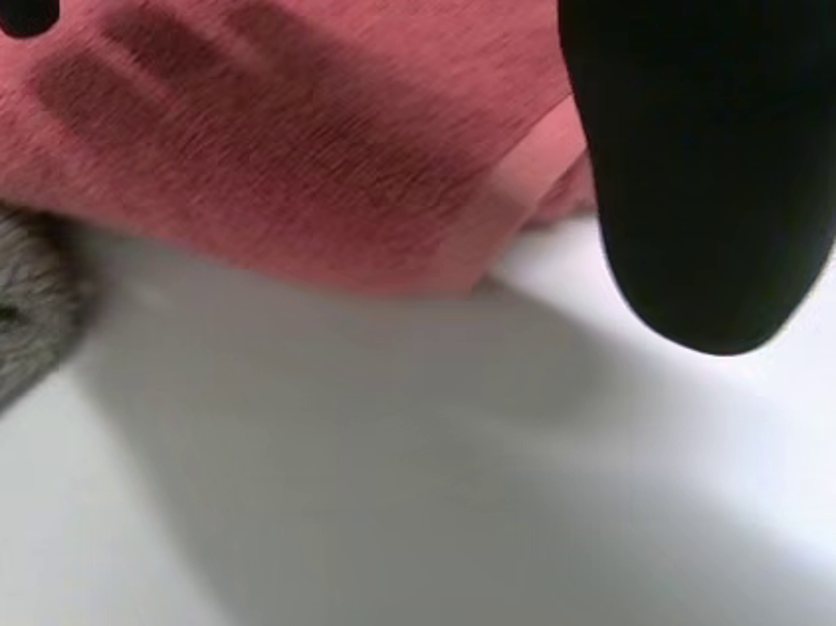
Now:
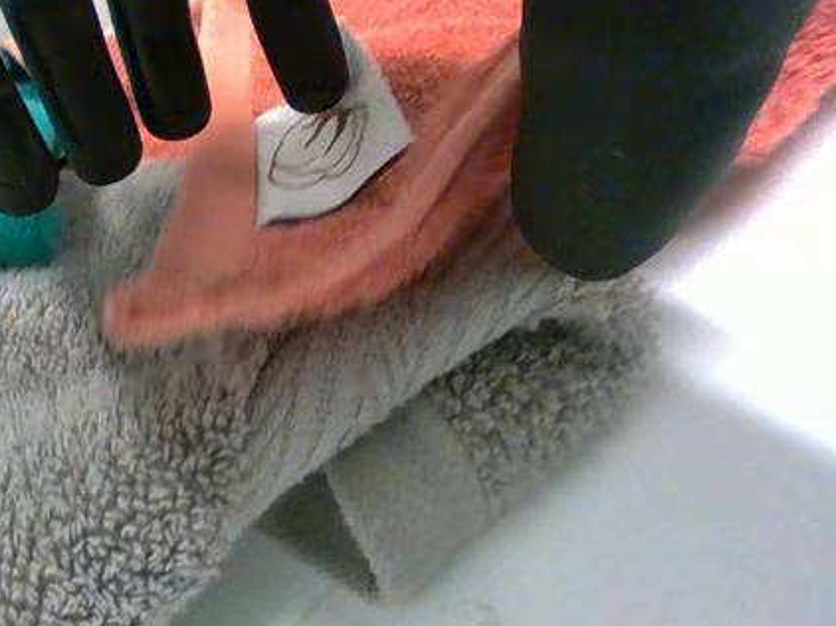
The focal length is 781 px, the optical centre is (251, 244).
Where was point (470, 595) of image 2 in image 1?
out of view
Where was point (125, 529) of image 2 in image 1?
out of view
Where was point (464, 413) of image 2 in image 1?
out of view
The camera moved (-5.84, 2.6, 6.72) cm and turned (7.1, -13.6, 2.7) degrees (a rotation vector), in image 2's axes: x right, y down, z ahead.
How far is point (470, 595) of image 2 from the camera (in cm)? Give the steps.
Match in image 1: out of view, so can't triangulate
Estimated depth ~ 11.1 cm
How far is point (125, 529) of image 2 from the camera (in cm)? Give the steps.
Match in image 1: out of view, so can't triangulate
Estimated depth ~ 11.3 cm
